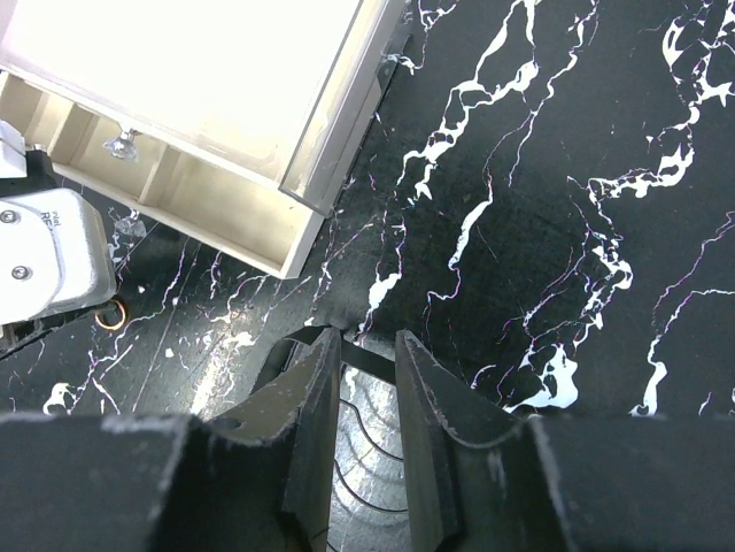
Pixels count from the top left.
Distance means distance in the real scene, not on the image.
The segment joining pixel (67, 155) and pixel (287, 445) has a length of 13 in.
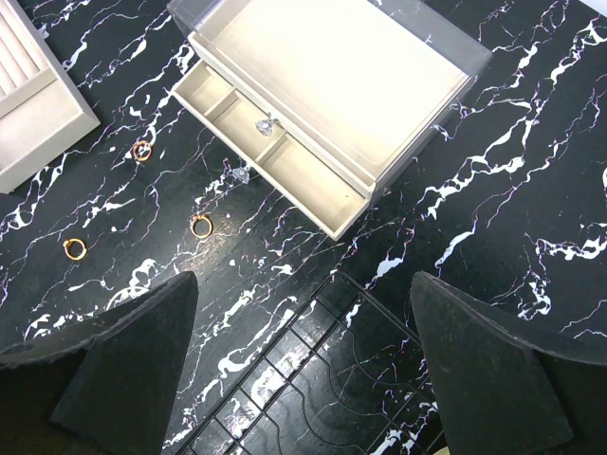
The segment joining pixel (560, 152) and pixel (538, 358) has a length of 15 in.
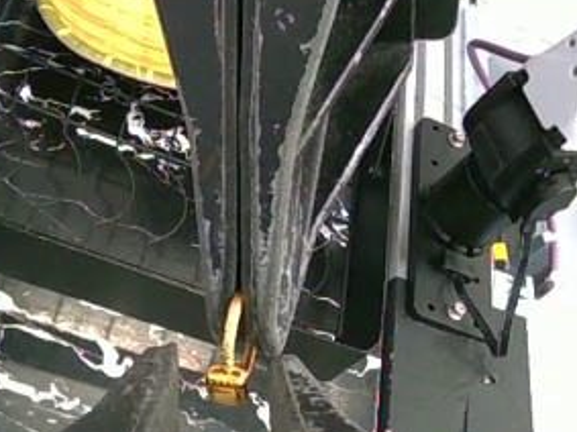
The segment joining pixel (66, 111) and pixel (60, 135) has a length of 1 in.
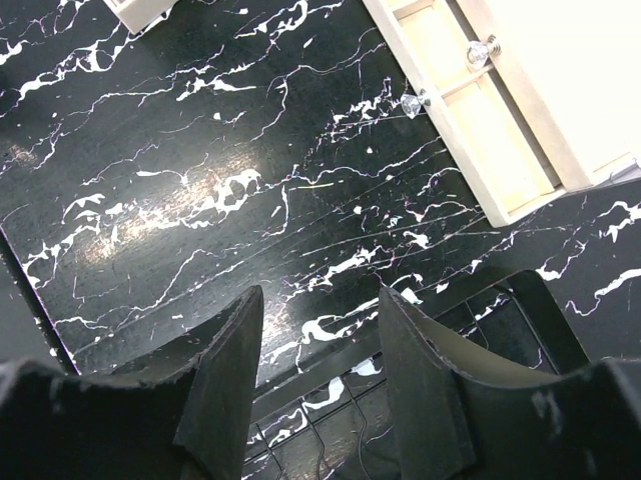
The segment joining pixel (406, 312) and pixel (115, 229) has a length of 11 in.
